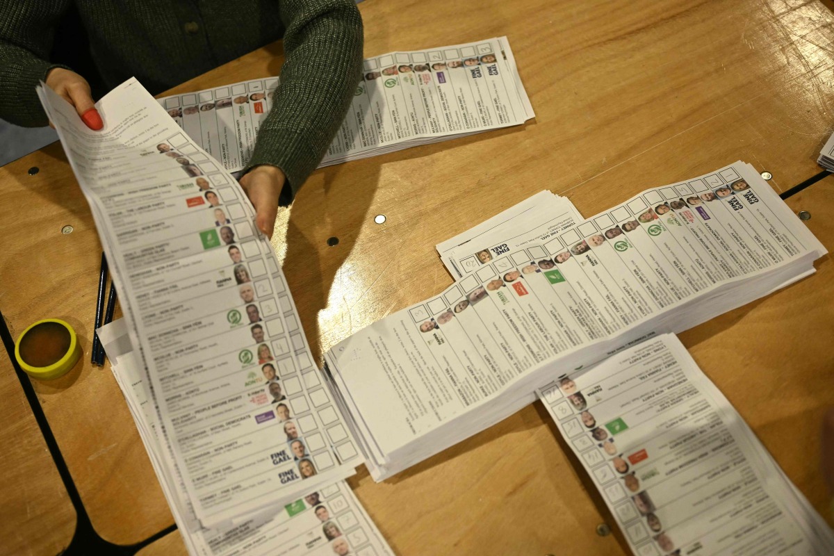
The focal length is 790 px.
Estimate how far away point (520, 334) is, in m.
0.744
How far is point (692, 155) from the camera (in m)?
0.870
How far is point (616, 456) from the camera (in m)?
0.710
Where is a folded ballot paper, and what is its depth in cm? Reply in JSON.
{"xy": [559, 308], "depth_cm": 75.7}
